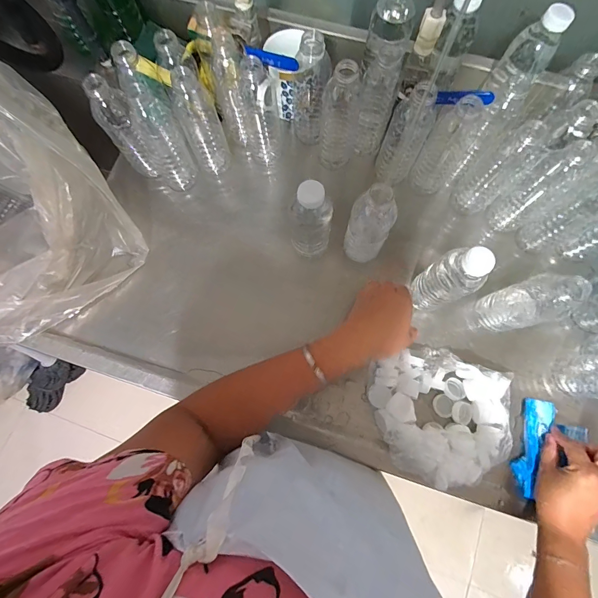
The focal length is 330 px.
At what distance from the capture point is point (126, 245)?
1.798 feet

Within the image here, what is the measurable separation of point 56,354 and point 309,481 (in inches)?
17.70

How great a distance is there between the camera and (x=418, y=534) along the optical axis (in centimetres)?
126.9

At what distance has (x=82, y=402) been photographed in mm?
1441

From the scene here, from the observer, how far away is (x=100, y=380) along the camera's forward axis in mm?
1453

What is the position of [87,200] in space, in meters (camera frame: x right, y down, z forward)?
(-0.310, -0.144, 0.485)

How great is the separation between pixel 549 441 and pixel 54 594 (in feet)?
1.800

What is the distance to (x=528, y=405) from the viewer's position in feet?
1.574

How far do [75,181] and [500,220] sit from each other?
25.46 inches

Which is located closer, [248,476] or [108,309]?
[248,476]

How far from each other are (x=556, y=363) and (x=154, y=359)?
0.615 metres

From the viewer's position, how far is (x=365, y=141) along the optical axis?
22.74 inches

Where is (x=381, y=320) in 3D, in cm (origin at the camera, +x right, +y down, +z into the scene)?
(9.7, 2.5, 39.0)

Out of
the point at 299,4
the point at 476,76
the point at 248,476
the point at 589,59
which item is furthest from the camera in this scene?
the point at 299,4

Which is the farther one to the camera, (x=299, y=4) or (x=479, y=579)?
(x=479, y=579)

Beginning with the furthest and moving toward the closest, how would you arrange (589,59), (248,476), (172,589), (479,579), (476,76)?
(479,579) > (476,76) > (589,59) > (248,476) > (172,589)

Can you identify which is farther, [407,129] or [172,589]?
[407,129]

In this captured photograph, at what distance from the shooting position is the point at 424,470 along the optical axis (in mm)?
433

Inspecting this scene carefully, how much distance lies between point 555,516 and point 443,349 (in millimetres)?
230

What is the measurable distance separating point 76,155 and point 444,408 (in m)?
0.629

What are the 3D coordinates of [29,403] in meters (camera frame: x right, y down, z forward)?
(-1.074, 0.417, 1.320)

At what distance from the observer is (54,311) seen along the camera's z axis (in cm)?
51.1

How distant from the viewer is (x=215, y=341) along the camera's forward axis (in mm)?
528
